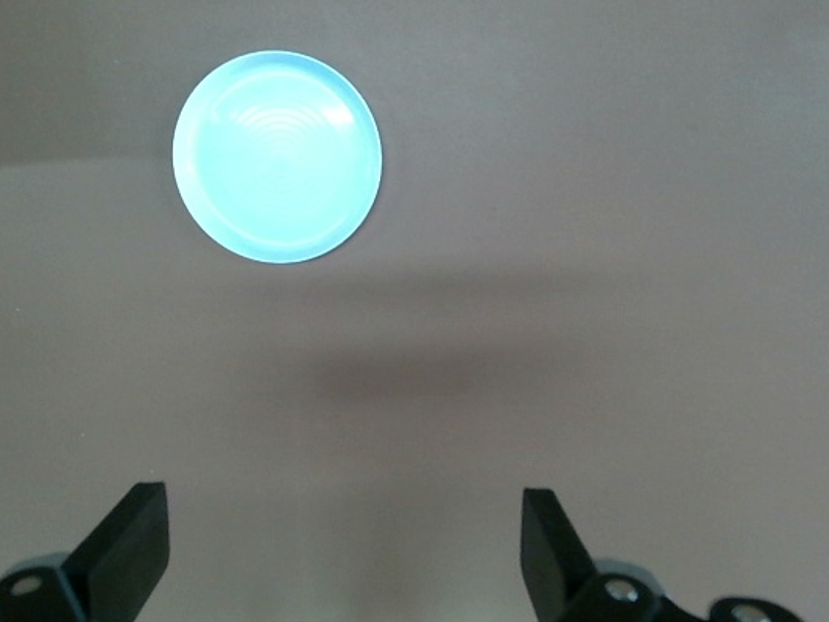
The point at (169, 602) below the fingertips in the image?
Yes.
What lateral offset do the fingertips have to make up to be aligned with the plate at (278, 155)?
Looks like 87 millimetres left.
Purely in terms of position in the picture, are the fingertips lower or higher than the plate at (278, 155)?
The fingertips are lower in the picture.
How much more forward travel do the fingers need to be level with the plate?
Looks like 402 millimetres.
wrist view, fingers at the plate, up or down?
Up.
